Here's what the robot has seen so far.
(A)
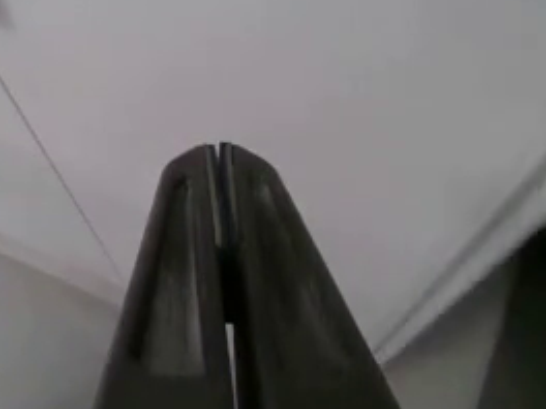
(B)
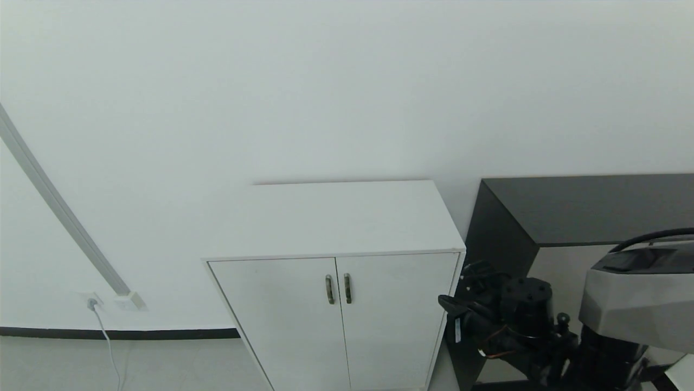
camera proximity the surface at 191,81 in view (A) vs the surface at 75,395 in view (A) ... The surface at 191,81 in view (A)
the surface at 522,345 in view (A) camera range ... 0.87 m
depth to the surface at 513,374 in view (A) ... 0.87 m
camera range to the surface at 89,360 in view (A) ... 0.95 m
